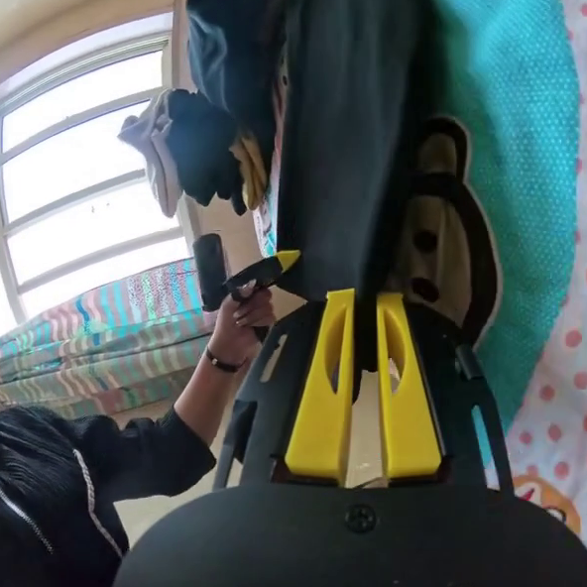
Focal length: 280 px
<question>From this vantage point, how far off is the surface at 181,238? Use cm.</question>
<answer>Its depth is about 147.2 cm.</answer>
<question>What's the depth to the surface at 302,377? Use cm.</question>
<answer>That's 8.2 cm.</answer>
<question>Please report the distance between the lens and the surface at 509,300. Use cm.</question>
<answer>Roughly 10.7 cm.</answer>
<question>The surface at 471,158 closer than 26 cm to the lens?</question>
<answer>yes</answer>
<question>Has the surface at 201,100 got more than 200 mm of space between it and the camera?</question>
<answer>yes</answer>
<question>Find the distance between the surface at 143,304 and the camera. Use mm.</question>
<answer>It's 1224 mm away.</answer>
